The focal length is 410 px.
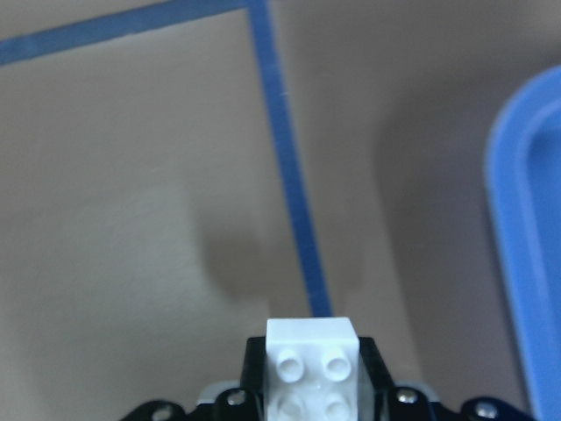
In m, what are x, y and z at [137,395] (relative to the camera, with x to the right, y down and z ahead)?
(-0.073, 0.092, 0.204)

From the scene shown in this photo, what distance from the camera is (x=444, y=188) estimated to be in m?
0.20

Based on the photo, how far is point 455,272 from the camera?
202mm

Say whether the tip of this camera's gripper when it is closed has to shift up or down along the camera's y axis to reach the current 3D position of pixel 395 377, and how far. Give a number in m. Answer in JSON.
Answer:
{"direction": "down", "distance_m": 0.027}

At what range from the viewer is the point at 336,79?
0.624 ft

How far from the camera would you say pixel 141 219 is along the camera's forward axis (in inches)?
7.66

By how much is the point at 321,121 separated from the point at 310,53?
3.2 cm

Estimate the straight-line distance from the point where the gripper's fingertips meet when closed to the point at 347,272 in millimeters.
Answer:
53

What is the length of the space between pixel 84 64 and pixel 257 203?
0.10 m

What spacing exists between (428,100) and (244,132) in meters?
0.09

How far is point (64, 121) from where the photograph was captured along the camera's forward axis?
7.40 inches

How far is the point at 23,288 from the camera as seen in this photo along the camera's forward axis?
19.6 centimetres

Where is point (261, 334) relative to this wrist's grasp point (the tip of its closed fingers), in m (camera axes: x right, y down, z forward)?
(-0.023, 0.004, 0.042)

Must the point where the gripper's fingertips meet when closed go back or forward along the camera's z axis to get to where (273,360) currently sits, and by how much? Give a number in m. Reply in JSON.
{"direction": "back", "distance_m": 0.020}

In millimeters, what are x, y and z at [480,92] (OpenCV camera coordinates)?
(93, -56, 192)

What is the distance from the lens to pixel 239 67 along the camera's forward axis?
0.19m

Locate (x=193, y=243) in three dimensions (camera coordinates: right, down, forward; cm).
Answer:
(-4.3, 1.5, 19.7)

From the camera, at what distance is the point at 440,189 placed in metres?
0.20

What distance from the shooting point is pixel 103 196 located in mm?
193

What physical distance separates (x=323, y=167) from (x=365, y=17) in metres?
0.07

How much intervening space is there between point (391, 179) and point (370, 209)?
0.69 inches

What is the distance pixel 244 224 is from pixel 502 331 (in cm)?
14.1

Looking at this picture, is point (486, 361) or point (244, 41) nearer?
point (244, 41)
